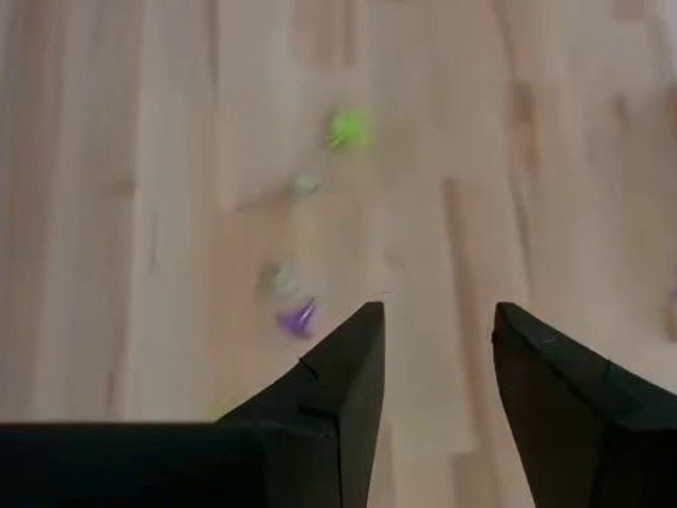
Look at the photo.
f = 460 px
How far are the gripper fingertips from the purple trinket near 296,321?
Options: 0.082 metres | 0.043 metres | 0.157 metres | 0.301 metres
0.157 metres

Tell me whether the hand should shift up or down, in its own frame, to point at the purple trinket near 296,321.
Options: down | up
down

